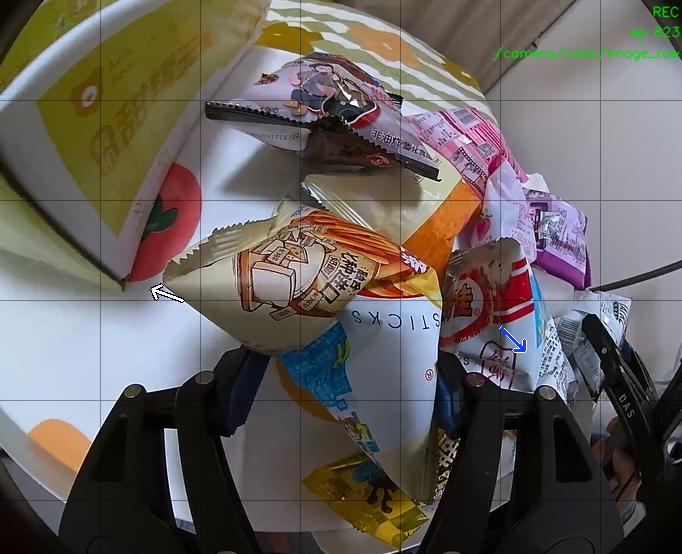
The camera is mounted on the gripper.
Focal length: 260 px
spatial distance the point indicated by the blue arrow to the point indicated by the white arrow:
7.3 inches
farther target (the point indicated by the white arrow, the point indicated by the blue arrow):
The point indicated by the white arrow
